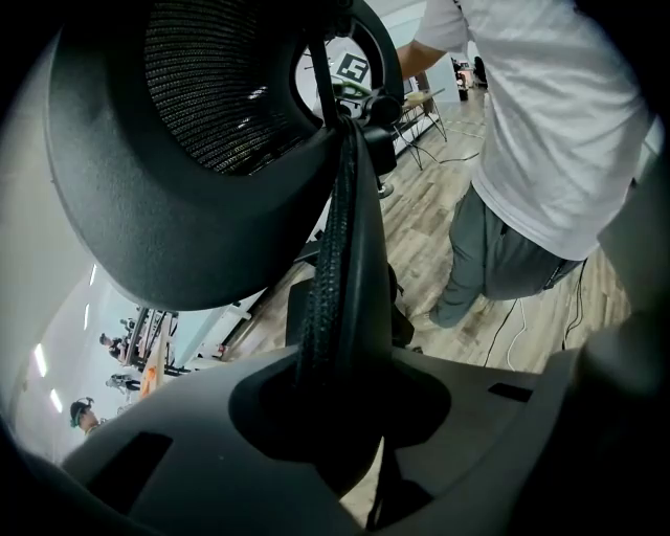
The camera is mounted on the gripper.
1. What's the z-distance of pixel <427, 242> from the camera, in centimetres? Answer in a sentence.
The estimated depth of pixel <427, 242> from the camera is 148.1 cm.
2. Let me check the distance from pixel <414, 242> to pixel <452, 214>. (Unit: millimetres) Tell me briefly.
Straight-line distance, pixel <414, 242> to pixel <452, 214>: 582 mm.
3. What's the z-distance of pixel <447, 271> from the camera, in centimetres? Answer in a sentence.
The distance from the camera to pixel <447, 271> is 125.4 cm.
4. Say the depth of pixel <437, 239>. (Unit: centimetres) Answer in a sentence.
The camera sees pixel <437, 239> at a depth of 144.3 cm.
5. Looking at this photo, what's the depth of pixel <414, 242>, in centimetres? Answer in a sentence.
From the lens, pixel <414, 242> is about 155.8 cm away.
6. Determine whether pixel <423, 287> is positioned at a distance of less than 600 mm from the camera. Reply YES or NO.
NO.
